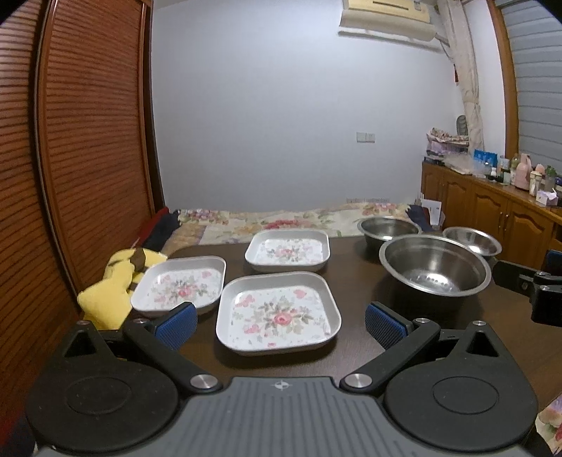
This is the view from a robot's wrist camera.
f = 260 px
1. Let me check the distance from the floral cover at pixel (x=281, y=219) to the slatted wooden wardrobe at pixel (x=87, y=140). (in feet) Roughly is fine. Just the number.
4
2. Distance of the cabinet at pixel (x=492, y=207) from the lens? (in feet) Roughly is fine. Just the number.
4
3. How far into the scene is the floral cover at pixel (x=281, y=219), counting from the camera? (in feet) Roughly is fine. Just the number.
5
